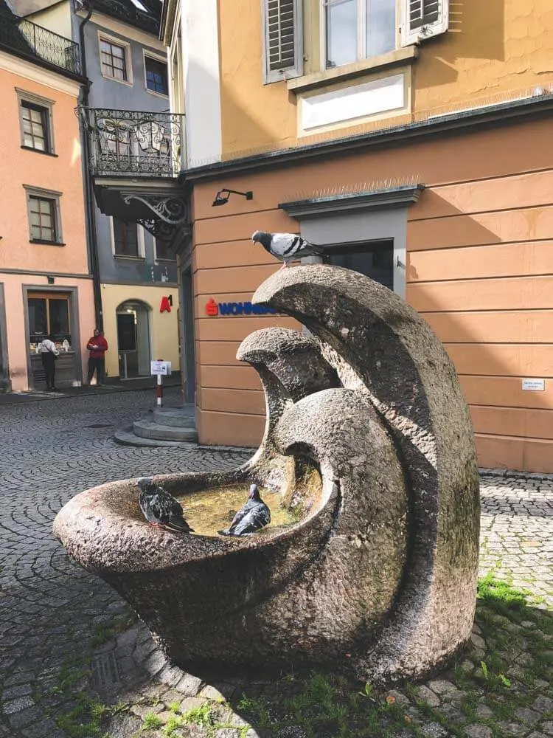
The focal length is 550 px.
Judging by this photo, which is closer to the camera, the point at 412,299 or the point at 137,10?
the point at 412,299

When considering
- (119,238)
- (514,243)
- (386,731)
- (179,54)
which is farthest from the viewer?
(119,238)

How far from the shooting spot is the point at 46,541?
4.47m

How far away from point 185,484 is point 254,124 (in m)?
5.84

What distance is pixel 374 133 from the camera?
6508 mm

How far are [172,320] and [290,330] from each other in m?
18.1

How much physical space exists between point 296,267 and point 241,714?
191 cm

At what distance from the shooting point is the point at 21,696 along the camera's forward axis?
2469mm

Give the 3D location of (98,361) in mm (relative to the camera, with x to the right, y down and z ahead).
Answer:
(-5673, -223, 17609)

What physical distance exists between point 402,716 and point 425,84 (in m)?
6.35

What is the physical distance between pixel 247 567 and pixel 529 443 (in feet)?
16.1

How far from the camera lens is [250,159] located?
24.2 ft

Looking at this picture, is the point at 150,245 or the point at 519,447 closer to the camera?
the point at 519,447

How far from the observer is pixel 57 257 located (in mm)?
17203

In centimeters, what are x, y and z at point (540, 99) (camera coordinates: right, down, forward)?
(268, -273, 561)

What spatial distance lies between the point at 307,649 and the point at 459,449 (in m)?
1.05

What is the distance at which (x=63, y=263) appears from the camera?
17.4 meters

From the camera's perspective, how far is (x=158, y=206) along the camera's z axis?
28.5ft

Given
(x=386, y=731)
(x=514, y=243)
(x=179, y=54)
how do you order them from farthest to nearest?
1. (x=179, y=54)
2. (x=514, y=243)
3. (x=386, y=731)

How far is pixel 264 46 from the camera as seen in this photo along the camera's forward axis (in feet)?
23.7

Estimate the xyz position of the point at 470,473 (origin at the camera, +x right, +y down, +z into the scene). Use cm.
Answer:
(84, 45, 240)

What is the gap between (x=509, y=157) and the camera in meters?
5.98

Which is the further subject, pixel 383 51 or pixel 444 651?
pixel 383 51
